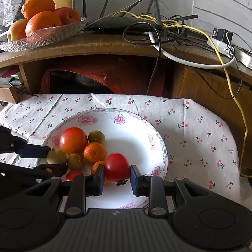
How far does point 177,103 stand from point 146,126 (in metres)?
0.09

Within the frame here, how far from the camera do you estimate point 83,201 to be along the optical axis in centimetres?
6.2

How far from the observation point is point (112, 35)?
27.6 centimetres

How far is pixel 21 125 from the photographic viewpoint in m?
0.27

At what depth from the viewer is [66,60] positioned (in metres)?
0.38

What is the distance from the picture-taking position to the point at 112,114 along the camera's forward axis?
24.6 cm

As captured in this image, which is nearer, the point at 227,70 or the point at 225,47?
the point at 227,70

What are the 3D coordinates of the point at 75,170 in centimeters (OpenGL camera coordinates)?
(-6.6, -5.9, -17.6)

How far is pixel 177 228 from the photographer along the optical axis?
4.3 cm

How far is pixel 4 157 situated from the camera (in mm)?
204

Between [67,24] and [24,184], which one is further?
[67,24]

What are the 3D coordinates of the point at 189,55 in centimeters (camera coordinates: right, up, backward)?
(11.5, 12.7, -22.1)

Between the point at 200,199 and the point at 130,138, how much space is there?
17.4 centimetres

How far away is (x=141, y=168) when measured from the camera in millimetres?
197

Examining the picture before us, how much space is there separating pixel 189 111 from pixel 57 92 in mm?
352

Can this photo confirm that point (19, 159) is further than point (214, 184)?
Yes

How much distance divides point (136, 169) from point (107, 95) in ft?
0.73
